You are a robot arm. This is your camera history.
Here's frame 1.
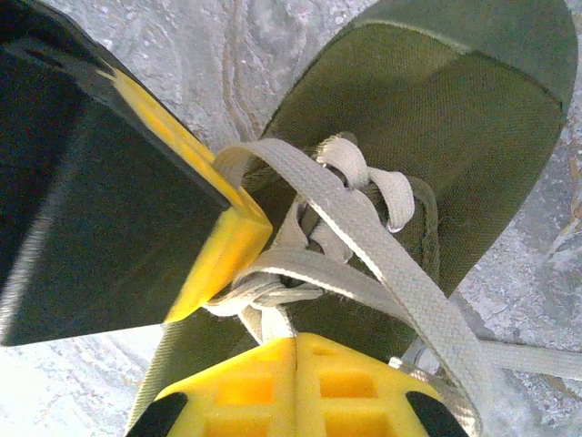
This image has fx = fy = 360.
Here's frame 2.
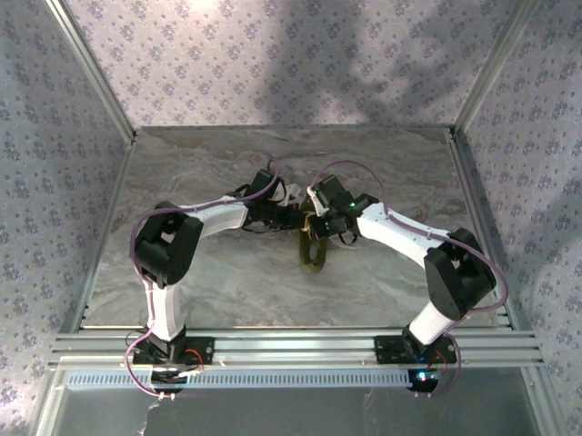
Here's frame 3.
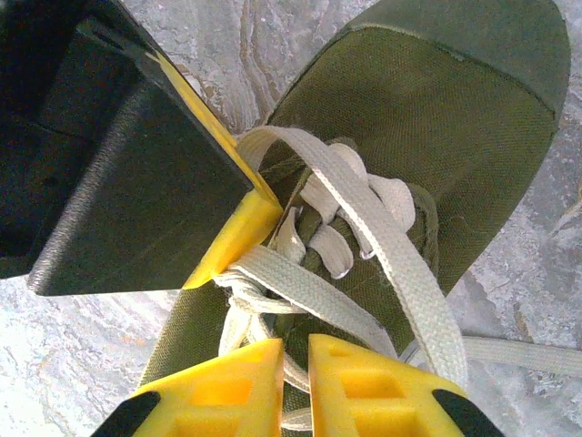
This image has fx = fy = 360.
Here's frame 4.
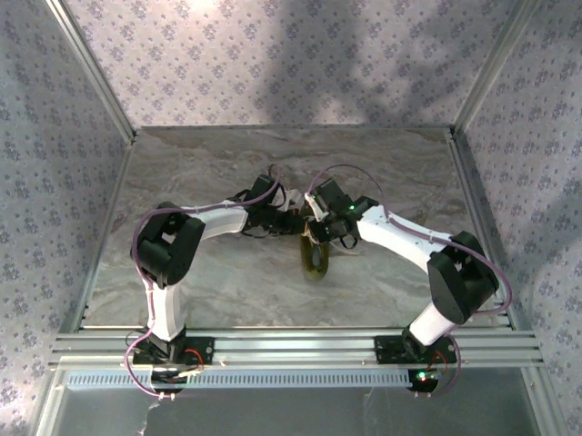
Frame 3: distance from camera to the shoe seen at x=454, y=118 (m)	0.13
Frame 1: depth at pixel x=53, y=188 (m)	0.06
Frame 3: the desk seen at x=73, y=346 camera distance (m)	0.18
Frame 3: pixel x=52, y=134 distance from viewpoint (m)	0.07
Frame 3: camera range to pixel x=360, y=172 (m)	0.11
